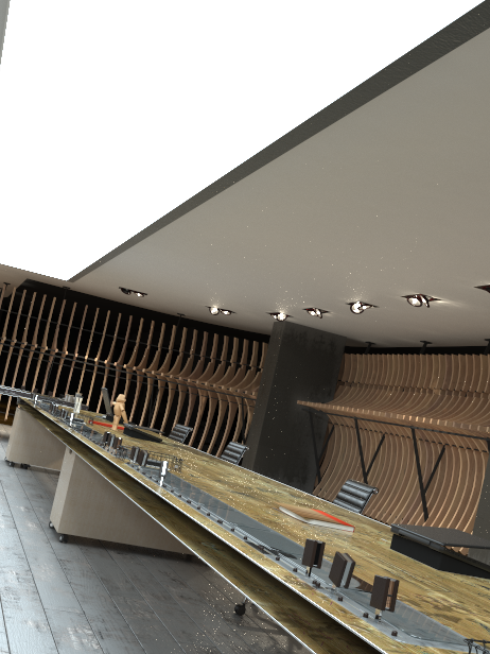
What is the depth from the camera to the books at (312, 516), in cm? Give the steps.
Opposite edges: (278, 508), (354, 527)
Actual size across the view ≈ 30.6 cm
Size in pixels = sqrt((354 - 278)^2 + (527 - 508)^2) = 78 px
Focal length ≈ 940 px
Depth = focal length * actual size / size in pixels = 940 * 30.6 / 78 = 368.8 cm
